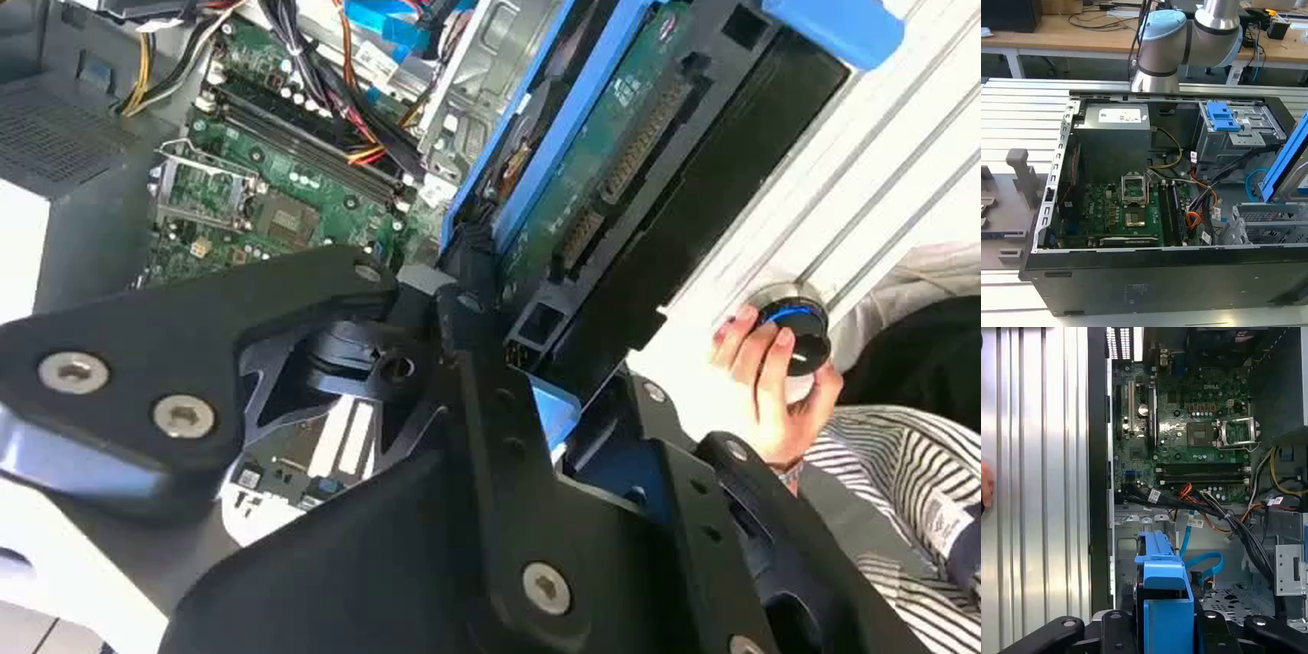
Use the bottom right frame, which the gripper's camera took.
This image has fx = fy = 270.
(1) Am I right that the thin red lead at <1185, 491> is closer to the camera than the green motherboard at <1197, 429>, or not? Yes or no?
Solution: Yes.
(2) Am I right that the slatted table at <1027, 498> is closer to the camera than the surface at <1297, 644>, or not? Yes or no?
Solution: No.
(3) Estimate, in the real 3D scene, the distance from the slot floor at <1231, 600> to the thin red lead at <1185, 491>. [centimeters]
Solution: ~18.6 cm
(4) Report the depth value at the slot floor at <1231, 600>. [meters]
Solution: Depth: 0.418 m.
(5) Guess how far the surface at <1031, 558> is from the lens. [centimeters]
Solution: The depth is 47.2 cm.
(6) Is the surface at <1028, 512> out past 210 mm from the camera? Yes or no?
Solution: Yes.
